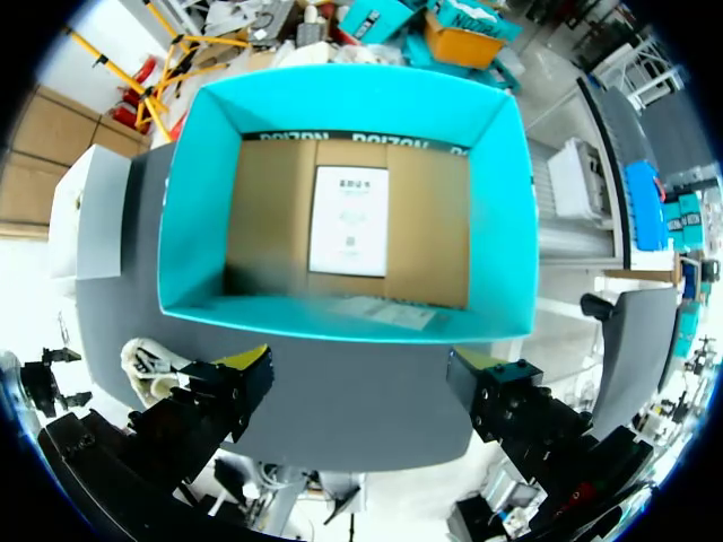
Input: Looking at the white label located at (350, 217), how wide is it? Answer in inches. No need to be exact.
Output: 4 inches
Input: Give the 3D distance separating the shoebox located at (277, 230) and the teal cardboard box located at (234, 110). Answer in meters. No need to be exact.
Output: 0.20 meters
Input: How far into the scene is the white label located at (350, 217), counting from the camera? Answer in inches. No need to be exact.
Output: 14 inches
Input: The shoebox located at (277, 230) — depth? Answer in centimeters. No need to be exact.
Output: 34 centimeters
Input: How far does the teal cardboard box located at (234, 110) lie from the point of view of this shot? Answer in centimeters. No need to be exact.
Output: 25 centimeters
